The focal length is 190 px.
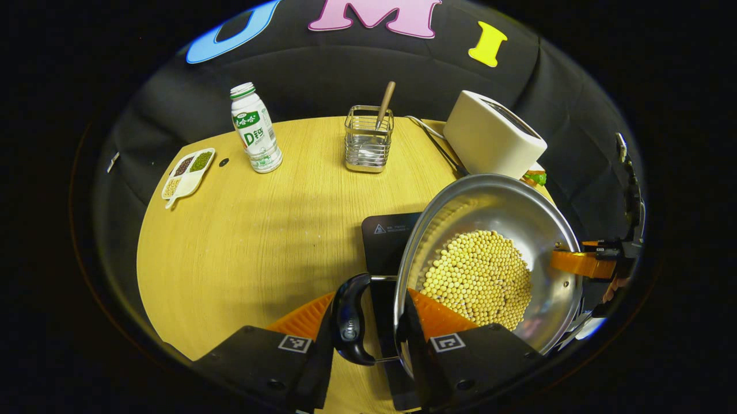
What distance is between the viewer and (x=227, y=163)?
33.1 cm

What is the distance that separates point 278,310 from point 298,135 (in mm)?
417

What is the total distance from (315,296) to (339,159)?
280mm

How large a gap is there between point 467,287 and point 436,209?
0.121m

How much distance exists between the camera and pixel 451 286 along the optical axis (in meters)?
0.178

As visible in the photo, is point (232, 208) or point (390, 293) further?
point (232, 208)

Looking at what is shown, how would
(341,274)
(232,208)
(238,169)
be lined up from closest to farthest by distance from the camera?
(341,274)
(232,208)
(238,169)

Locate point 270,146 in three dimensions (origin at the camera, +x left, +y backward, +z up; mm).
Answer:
(177, -282, 133)

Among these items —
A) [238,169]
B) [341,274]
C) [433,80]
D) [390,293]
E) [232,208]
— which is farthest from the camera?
[433,80]

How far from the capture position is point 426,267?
0.186 metres

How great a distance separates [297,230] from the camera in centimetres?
25.9

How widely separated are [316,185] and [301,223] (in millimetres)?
86

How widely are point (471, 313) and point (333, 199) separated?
0.273 metres

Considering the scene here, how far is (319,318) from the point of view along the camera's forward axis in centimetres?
9.4

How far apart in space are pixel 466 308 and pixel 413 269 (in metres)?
0.092

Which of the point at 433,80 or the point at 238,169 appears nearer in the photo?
the point at 238,169

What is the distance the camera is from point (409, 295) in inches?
4.83

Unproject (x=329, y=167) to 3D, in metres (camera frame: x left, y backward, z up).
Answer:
(0.075, -0.336, 0.094)

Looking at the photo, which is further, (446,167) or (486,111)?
(446,167)

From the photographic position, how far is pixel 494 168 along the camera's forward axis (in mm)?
277

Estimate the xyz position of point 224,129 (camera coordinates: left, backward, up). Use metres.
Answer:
(0.473, -0.410, 0.304)

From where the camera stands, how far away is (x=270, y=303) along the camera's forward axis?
193mm

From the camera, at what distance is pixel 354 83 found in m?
0.414
